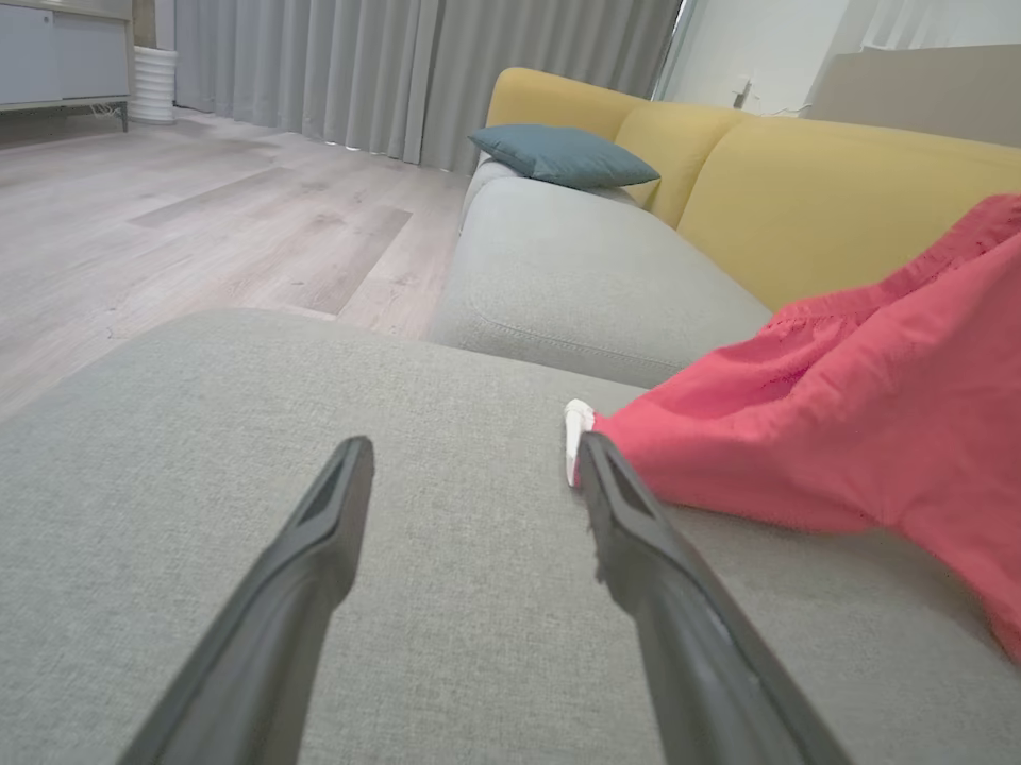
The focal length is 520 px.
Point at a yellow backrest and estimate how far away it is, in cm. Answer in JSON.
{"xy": [824, 198], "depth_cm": 90.9}
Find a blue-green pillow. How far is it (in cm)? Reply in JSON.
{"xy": [559, 155], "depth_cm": 159.2}
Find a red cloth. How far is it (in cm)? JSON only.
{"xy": [927, 410], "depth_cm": 28.2}
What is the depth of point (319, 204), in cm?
210.7
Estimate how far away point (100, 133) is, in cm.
235.2
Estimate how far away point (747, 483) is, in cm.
28.8
